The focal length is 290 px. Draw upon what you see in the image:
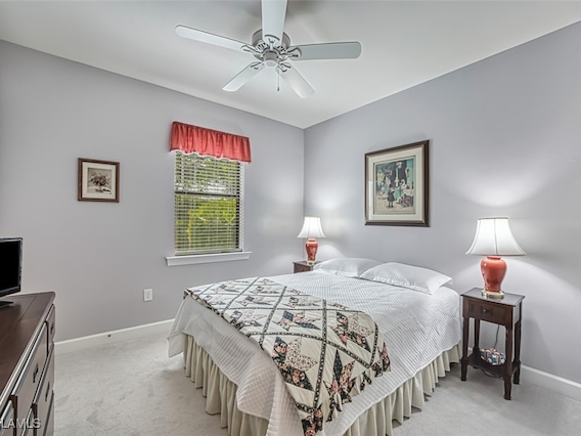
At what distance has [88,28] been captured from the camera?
226 centimetres

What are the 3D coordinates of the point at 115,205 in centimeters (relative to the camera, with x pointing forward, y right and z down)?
(297, -178, -13)

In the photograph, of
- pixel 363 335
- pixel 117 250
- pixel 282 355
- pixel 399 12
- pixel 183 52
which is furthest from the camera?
pixel 117 250

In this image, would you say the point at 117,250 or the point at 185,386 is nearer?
the point at 185,386

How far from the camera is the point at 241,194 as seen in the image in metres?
3.88

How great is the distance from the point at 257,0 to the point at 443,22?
1342 mm

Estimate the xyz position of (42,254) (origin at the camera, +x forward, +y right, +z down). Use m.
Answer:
(2.61, -2.20, 0.32)

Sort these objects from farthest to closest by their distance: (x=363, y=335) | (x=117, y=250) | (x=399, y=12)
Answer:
(x=117, y=250) → (x=399, y=12) → (x=363, y=335)

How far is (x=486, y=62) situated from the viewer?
2.49 m

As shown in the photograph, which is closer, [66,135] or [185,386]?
[185,386]

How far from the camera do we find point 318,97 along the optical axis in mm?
3386

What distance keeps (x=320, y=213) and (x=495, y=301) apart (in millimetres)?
2494

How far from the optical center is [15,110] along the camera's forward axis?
2500 millimetres

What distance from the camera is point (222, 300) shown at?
6.88 feet

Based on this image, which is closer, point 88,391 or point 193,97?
point 88,391

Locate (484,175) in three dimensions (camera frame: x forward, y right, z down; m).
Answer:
(2.51, 1.73, -0.38)

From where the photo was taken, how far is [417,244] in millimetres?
2991

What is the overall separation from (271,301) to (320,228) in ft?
6.52

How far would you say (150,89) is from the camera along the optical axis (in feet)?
10.4

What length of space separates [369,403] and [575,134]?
235 centimetres

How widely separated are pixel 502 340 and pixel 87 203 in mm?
3956

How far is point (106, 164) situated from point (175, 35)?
1.43 metres

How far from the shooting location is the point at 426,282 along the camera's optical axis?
2429 millimetres
